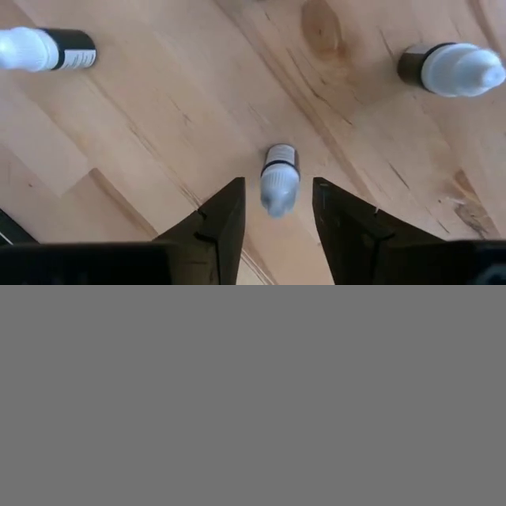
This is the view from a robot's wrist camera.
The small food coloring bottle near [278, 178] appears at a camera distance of 11 centimetres.
